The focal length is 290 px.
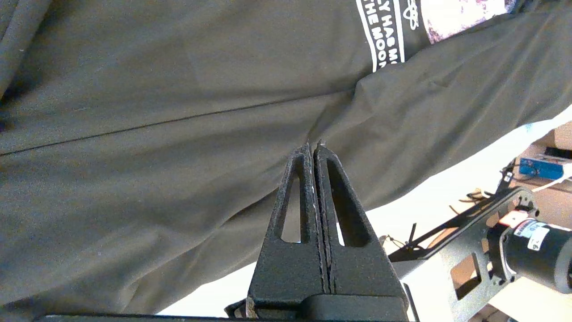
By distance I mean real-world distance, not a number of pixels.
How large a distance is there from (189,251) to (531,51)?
351 millimetres

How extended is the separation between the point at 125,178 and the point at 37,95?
0.05 meters

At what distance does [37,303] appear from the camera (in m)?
0.14

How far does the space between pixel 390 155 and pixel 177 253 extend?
174mm

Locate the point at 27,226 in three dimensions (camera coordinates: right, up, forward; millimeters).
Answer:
(-122, -29, 135)

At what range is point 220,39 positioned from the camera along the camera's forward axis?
0.16m

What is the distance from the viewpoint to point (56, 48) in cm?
13.0

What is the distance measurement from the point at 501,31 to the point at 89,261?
0.35 m

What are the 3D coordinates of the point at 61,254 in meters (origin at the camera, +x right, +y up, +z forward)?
(-0.111, -0.044, 0.142)

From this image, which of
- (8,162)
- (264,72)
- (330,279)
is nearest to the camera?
(330,279)

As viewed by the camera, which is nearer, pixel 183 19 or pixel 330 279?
pixel 330 279

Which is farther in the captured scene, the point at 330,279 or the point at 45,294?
the point at 45,294

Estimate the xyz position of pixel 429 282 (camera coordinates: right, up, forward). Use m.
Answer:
(0.196, -0.161, 0.394)

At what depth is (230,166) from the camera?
0.576 ft

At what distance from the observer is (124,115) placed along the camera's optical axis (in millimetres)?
147

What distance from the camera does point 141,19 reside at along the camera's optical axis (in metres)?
0.14

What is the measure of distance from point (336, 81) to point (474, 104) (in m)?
0.15

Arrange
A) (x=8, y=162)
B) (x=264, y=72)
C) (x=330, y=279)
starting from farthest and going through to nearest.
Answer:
(x=264, y=72)
(x=8, y=162)
(x=330, y=279)

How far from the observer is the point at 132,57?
0.14 meters

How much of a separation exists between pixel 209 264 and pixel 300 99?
124 millimetres

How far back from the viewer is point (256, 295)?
0.07 meters

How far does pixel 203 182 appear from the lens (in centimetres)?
17.1

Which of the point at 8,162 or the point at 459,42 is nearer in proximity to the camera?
the point at 8,162
